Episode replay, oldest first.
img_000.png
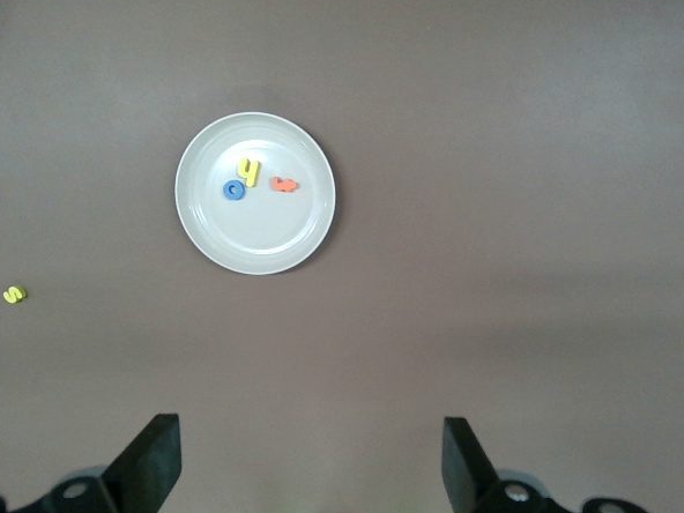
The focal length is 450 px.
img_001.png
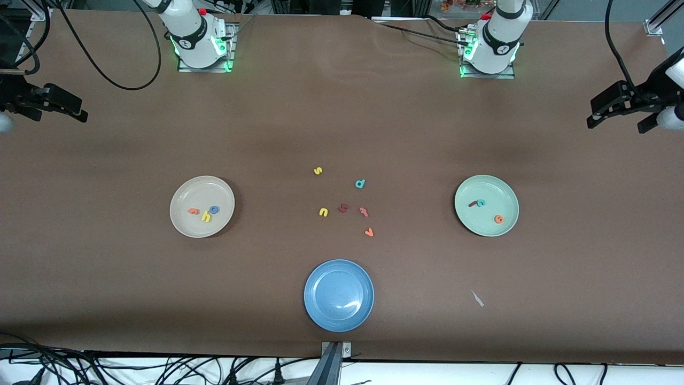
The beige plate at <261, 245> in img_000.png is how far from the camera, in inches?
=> 23.0
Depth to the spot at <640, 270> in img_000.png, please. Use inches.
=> 22.5
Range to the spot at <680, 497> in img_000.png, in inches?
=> 24.9
